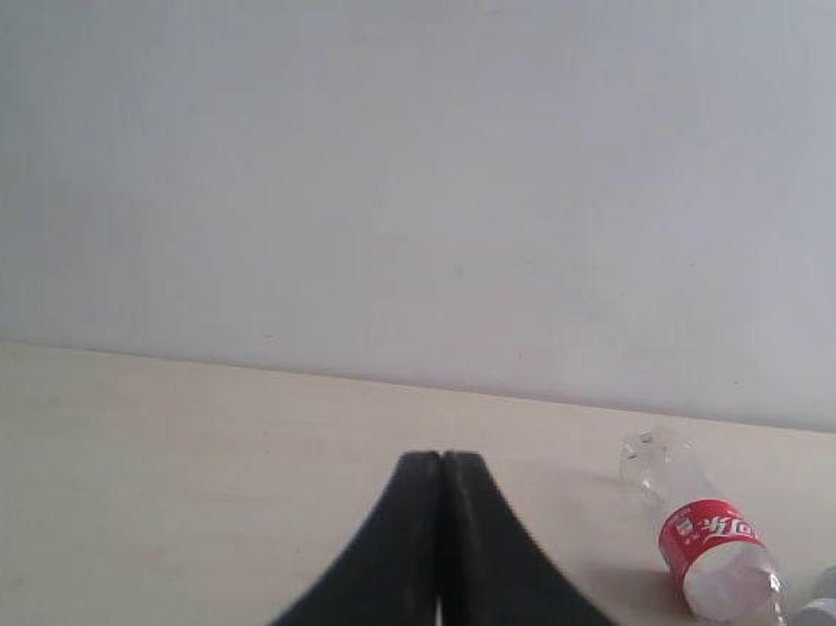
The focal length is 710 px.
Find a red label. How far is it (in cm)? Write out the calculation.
Position in the image: (707, 524)
Edge pixels: (663, 555), (740, 516)
Size in the image = √((740 − 663)² + (555 − 516)²) = 86 px
Actual size ≈ 5.6 cm
Depth = focal length × actual size ÷ size in the image = 710 × 5.6 ÷ 86 = 46.2 cm
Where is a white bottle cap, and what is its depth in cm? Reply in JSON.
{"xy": [826, 625], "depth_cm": 42.9}
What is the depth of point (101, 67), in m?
0.586
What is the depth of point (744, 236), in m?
0.701
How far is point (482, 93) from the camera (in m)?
0.622
